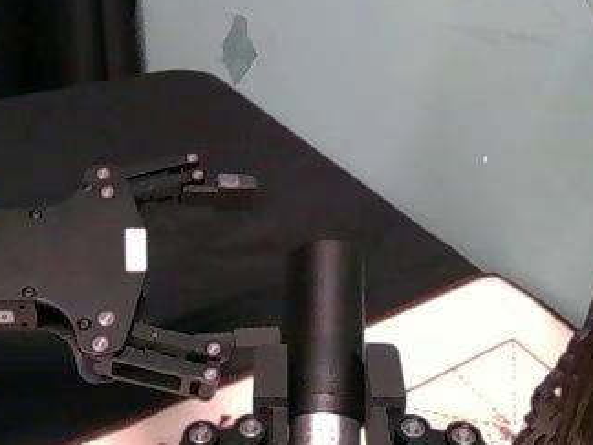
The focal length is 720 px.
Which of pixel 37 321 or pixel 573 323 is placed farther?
pixel 573 323

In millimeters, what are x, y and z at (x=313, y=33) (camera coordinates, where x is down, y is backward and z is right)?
(-165, -619, 15)

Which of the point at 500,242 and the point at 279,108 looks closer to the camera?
the point at 500,242

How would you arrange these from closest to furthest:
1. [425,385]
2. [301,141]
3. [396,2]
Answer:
[425,385] → [396,2] → [301,141]

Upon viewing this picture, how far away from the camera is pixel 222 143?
648 millimetres

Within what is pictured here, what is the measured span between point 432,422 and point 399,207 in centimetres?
21.9

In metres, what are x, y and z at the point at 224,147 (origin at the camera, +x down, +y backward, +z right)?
(-0.068, -0.645, -0.065)

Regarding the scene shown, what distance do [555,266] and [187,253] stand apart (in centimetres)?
24.8

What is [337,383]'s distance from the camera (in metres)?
0.163

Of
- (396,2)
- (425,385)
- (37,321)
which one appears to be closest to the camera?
(37,321)

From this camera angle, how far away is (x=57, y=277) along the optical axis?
28.2cm

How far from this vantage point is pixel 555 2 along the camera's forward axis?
1.355ft

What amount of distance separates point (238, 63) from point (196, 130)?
0.121 m

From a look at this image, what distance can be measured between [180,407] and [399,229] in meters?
0.225

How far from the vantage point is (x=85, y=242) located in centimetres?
29.2

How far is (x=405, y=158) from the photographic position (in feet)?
1.848

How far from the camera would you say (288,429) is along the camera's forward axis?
155mm

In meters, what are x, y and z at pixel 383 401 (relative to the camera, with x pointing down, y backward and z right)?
(0.038, -0.158, 0.018)

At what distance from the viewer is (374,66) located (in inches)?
22.24

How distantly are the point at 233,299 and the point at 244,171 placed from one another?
0.543 feet

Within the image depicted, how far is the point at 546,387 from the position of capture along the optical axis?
0.325m

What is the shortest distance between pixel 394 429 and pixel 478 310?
13.22 inches

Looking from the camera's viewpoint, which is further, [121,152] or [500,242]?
[121,152]
